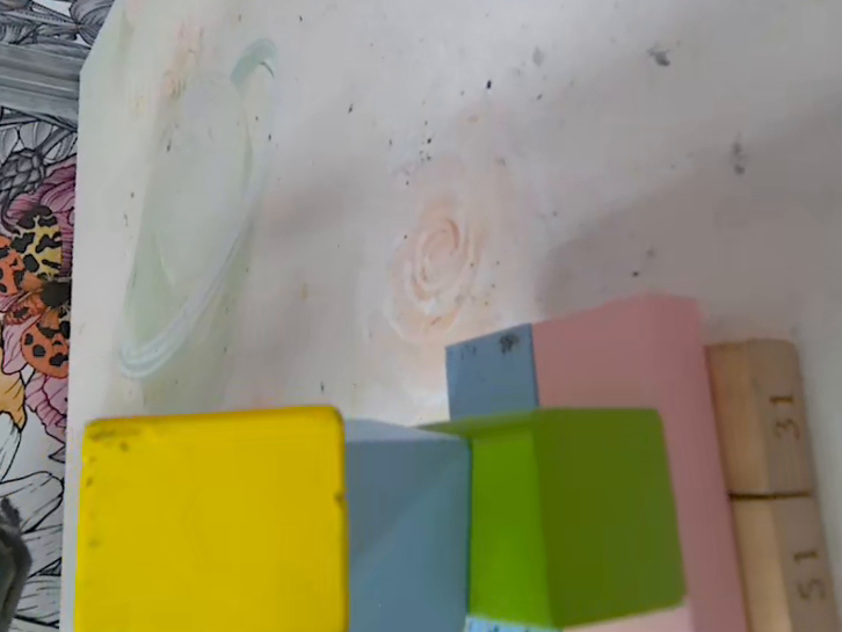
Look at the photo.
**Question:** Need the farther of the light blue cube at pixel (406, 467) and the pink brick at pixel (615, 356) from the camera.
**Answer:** pink brick

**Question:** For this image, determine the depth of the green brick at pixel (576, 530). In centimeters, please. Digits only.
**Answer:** 11.5

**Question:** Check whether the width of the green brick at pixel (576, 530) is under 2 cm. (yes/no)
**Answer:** no

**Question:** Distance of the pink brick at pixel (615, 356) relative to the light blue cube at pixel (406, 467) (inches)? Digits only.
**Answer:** 1.8

